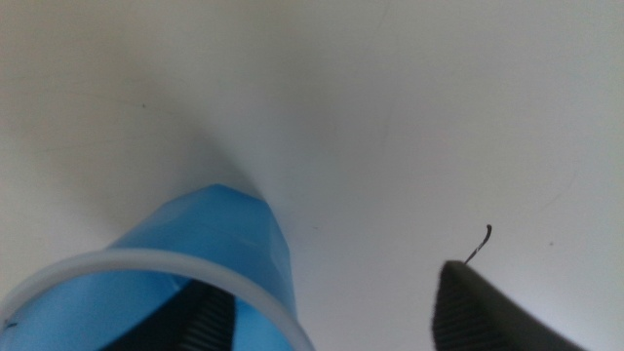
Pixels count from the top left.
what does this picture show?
a close-up, blurry view of a blue cup-like object with a pale rim on a plain light surface, with dark gripper fingers at the bottom edge.
Please report the distance between the lens and point (296, 86). Use m. Digits only.
0.141
need distance the cup near (215, 234) to point (296, 86)
Use m. Digits only.
0.053
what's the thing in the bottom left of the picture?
it looks like a blue cup with a whitish rim.
depth of the cup near (215, 234)
Use m. Digits only.
0.131
